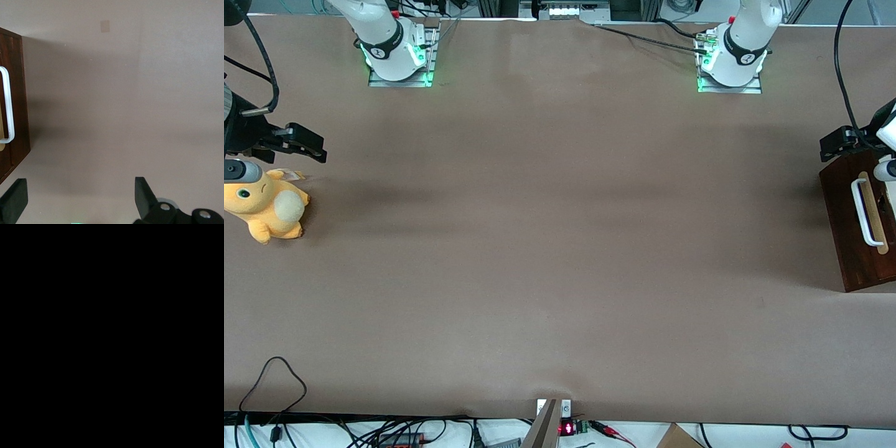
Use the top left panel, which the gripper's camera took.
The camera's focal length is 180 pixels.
### Say whether the drawer @ (0, 101) is left of the gripper.
yes

### As viewed from the wrist camera, by how much is the drawer @ (0, 101) above or below the gripper's line?
up by 3.8cm

### Give the along-axis distance from the fingertip plane to the drawer @ (0, 101).
approx. 24.6cm

